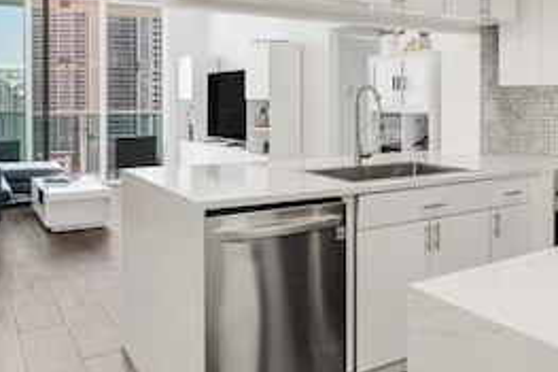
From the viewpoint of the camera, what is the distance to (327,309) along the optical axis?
2.53 m

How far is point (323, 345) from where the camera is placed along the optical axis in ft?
8.34

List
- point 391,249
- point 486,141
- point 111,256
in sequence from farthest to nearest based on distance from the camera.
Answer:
point 111,256 → point 486,141 → point 391,249

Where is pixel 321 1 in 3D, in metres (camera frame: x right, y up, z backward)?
(0.21, 0.92, -2.78)

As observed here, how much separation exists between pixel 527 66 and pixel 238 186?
2042 mm

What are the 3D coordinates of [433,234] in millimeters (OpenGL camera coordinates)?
(737, -214, -2769)

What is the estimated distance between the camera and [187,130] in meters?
7.80

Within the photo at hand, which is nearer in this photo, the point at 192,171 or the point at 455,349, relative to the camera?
the point at 455,349

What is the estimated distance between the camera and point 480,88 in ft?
12.0

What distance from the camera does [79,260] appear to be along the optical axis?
4.97 m

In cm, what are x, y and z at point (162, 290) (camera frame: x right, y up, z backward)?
(-47, -41, -257)

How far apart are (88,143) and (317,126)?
410cm

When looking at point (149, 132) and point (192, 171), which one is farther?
point (149, 132)

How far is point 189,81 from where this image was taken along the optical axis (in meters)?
7.38

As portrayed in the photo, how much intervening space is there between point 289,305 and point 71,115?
6.78 metres

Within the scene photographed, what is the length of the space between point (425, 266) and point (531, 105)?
1637 millimetres

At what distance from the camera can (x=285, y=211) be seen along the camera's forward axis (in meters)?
2.35

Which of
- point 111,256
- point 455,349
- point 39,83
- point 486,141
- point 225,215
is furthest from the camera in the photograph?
point 39,83

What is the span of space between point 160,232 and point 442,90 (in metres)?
2.31

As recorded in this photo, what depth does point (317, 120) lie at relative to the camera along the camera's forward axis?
578 cm

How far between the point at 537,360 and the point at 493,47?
297 centimetres

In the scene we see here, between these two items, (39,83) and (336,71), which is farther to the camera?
(39,83)

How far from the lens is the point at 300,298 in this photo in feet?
8.03
